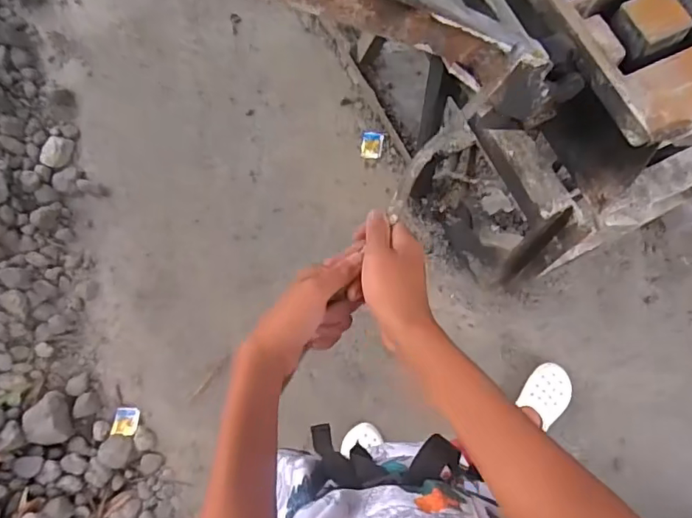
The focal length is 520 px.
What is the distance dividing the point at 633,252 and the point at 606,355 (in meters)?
0.294

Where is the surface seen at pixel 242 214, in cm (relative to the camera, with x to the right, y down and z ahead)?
(-27.8, -12.0, 144.7)

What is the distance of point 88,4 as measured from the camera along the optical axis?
1.583 m

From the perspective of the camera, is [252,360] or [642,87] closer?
[252,360]

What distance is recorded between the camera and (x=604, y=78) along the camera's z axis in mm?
592

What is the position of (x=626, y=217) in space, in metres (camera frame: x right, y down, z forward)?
(0.448, -0.066, 0.802)

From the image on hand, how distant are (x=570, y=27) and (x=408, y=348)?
46.4cm

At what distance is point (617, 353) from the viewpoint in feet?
4.212

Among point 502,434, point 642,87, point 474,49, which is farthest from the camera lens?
point 642,87

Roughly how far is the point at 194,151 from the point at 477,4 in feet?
3.809

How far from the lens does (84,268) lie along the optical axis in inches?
57.35

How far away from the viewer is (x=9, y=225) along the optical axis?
4.664ft

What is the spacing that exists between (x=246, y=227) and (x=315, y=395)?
0.484 m

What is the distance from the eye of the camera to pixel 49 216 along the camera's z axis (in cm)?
146.3

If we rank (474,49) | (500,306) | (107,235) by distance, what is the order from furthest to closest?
(107,235) > (500,306) > (474,49)

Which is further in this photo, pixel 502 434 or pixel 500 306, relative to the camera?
pixel 500 306

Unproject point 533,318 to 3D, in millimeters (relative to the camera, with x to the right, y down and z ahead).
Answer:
(484, 153, 1314)

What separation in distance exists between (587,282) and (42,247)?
4.672 ft

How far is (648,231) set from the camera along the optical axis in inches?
53.53

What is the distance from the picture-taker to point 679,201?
1.174m

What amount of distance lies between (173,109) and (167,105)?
0.023 m

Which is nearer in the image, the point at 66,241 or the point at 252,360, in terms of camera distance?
the point at 252,360

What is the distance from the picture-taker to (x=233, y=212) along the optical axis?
1447 mm
